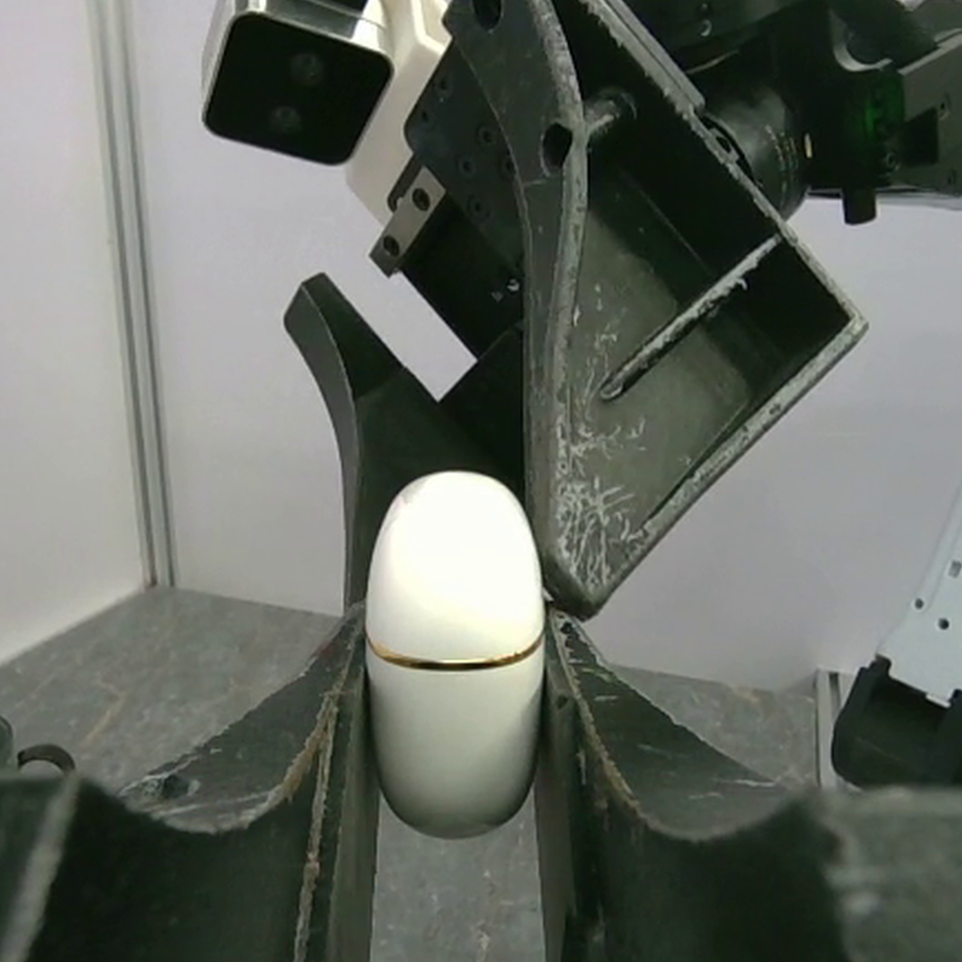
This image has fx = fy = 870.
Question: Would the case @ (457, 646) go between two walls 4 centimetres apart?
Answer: Yep

